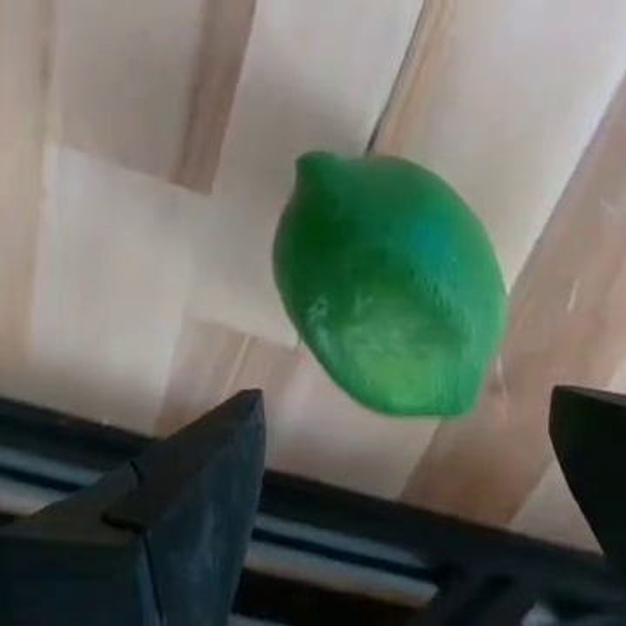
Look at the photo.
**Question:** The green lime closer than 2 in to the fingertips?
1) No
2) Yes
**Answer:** 2) Yes

